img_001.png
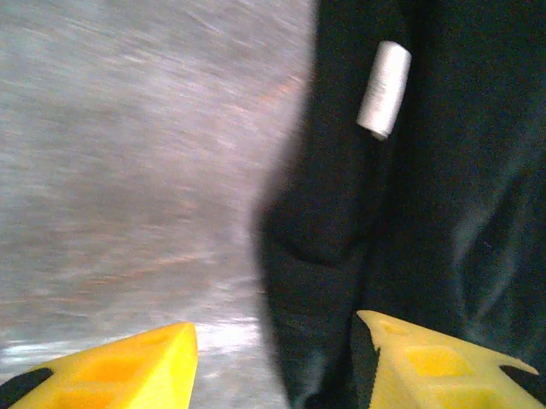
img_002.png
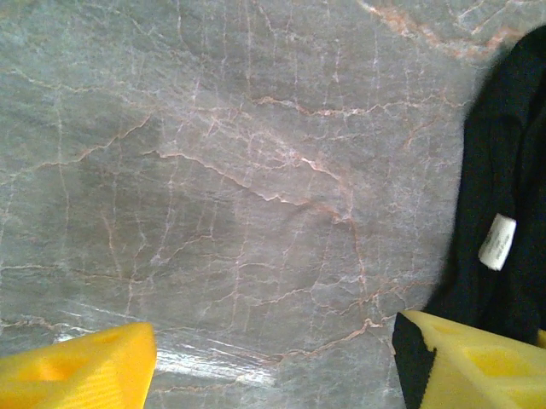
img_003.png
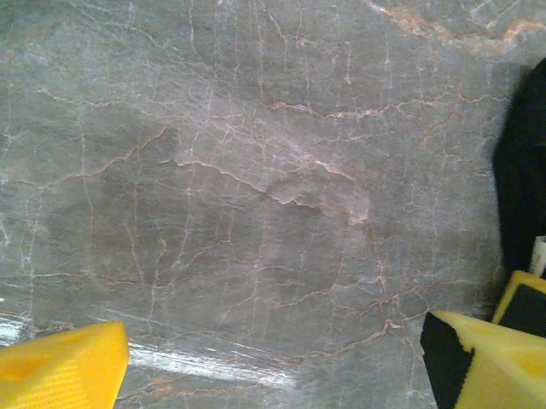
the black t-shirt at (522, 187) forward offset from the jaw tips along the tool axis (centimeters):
12.0
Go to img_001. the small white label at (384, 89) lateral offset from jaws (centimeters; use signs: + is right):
+4.1
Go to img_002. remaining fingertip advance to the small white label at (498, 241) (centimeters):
11.2
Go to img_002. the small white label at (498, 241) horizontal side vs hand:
right
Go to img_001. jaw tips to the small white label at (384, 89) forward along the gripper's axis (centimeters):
6.4
